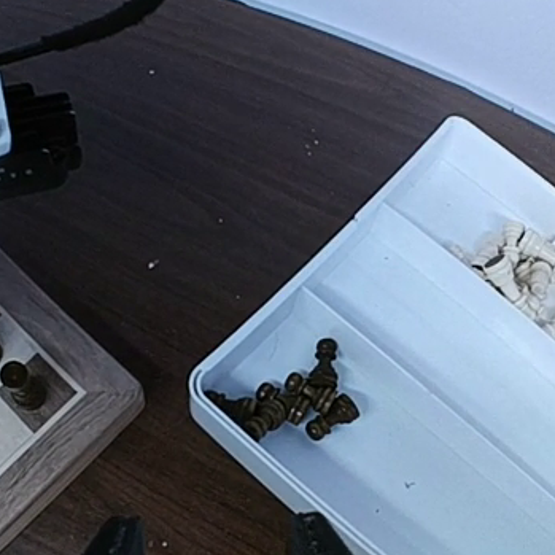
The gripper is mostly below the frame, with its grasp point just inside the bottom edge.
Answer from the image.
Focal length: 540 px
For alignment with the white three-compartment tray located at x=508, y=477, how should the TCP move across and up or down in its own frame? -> It's 6.3 inches to the right and 4.7 inches down.
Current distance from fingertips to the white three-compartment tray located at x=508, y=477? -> Estimated at 9.0 inches.
